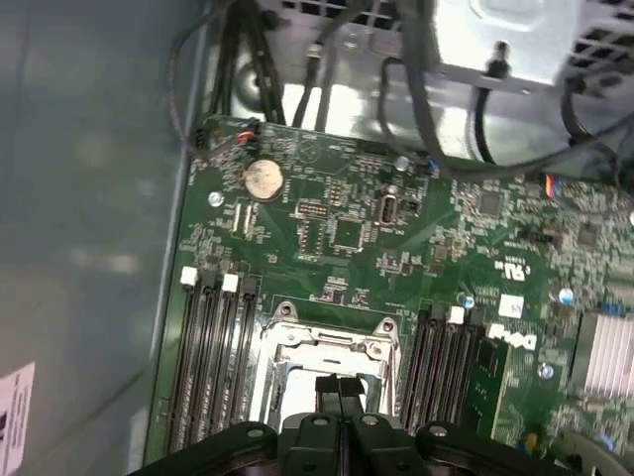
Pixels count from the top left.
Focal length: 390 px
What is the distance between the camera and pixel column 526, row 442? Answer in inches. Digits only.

8.6

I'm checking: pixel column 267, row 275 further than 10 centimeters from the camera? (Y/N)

Y

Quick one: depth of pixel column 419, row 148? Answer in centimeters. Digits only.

21.9

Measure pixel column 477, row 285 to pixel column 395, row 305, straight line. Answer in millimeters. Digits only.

48

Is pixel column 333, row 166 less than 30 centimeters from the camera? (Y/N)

Y

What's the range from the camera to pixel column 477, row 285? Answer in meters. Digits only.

0.217

